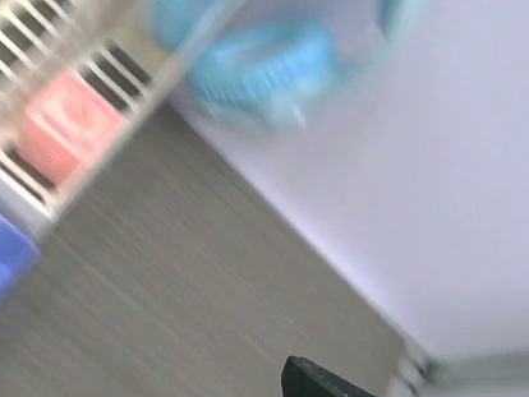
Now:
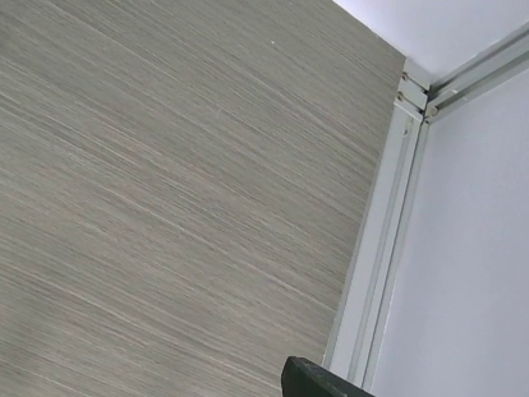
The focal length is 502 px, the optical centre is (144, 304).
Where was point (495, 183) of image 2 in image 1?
out of view
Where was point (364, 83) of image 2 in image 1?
[366, 363]
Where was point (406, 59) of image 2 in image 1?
[404, 338]
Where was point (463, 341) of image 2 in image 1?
out of view
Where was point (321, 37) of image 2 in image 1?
[333, 316]
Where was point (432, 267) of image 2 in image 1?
out of view
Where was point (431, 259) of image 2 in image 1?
out of view
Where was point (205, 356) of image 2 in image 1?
out of view
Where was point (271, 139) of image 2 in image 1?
out of view
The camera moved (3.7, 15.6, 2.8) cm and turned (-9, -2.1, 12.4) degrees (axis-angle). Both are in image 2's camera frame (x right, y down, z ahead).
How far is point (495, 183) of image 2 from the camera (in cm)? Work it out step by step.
Match in image 1: out of view, so can't triangulate
Depth ≈ 48.3 cm
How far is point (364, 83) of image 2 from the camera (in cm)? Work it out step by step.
Match in image 1: (366, 363)
Lens distortion: small
With the camera's turn undone = (366, 363) rotated by (9, 2.1, -12.4) degrees = (388, 233)
Shift in y = 233 − 83 = 150 px
Pixels from centre = 233 − 304 = -71 px
Depth = (focal length × move down − pixels from centre × move ahead) / shift = (502 × 15.6 − (-71) × 2.8) / 150 = (7831.2 − (-198.8)) / 150 = 8030 / 150 = 53.5 cm
